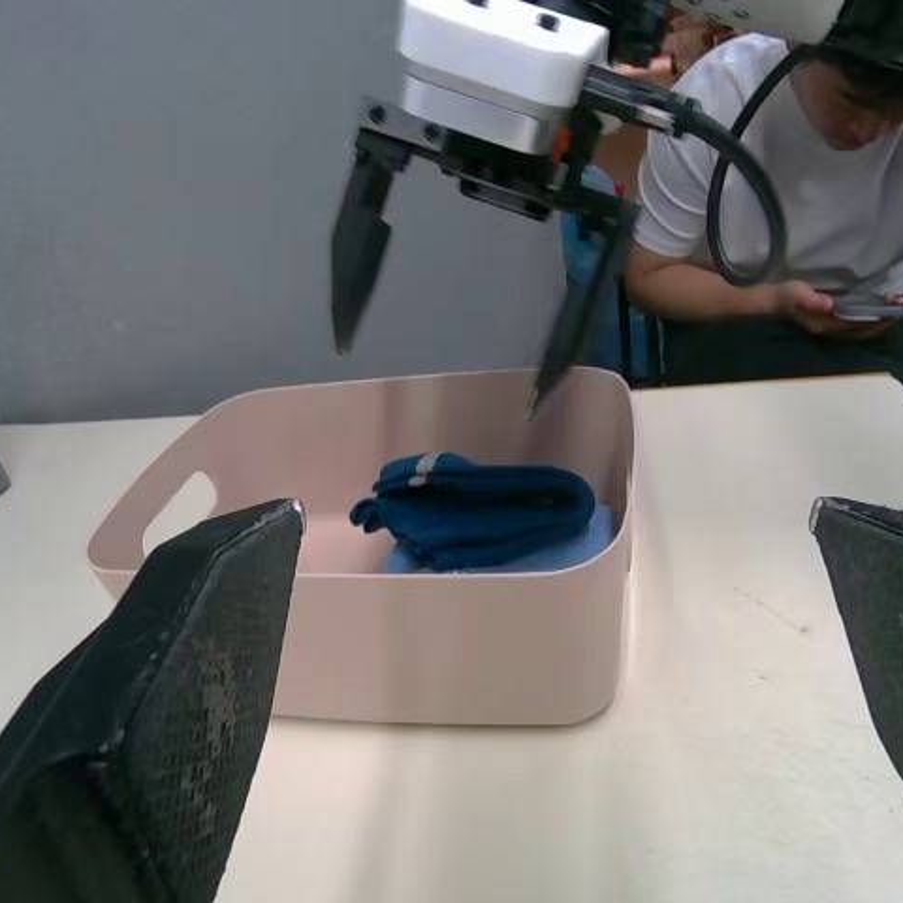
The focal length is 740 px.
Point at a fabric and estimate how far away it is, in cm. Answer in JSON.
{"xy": [461, 516], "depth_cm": 35.0}
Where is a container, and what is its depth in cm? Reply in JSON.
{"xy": [407, 648], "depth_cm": 29.0}
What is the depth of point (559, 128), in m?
0.197
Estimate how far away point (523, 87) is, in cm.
18.0
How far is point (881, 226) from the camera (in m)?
0.889
